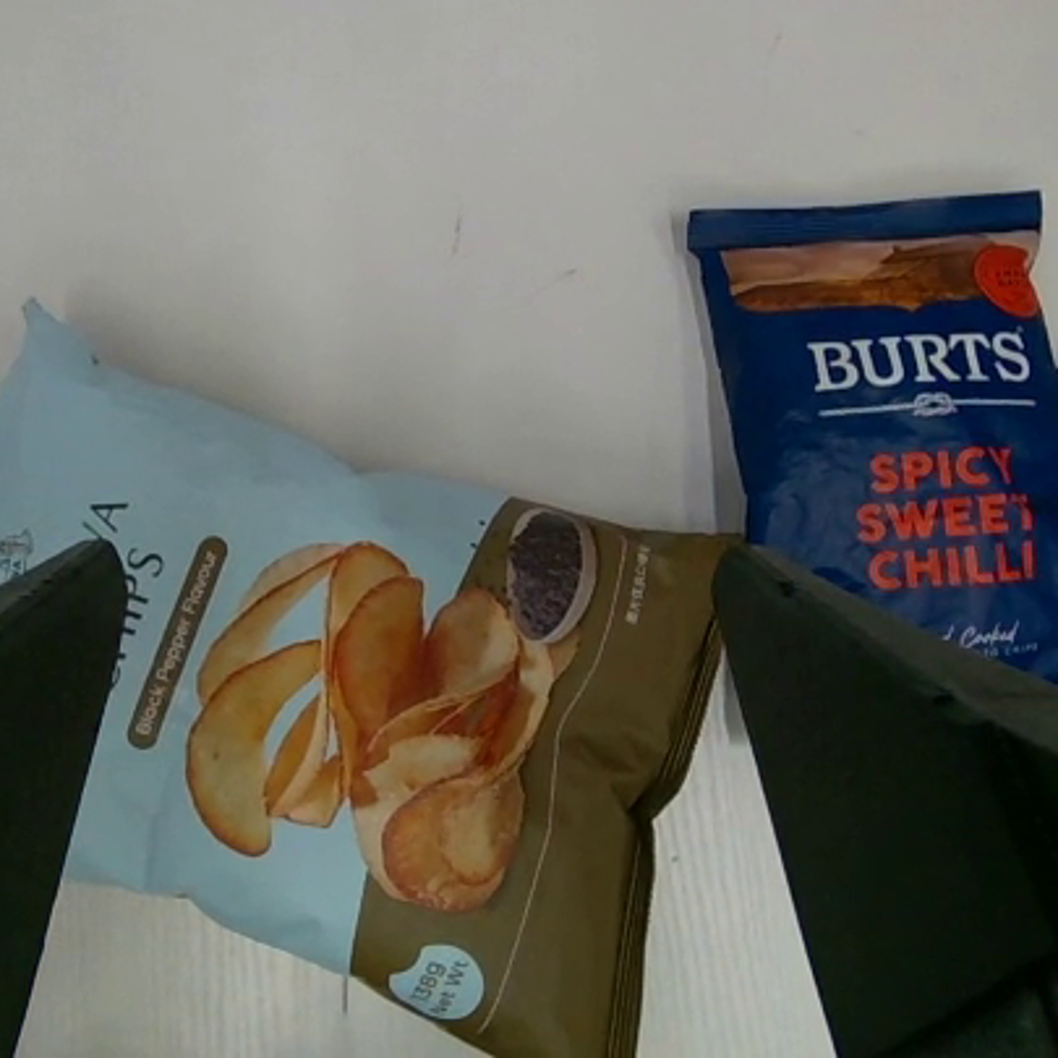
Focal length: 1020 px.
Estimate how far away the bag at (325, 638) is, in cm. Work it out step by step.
Actual size ≈ 13.7 cm
Endpoints: (227, 926), (382, 474)
Size in pixels = √((382 - 227)² + (926 - 474)²) = 478 px
Distance = focal length · actual size / size in pixels = 1020 · 13.7 / 478 = 29.2 cm
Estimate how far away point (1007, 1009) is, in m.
0.078
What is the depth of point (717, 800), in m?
0.355
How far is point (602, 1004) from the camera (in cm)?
30.0
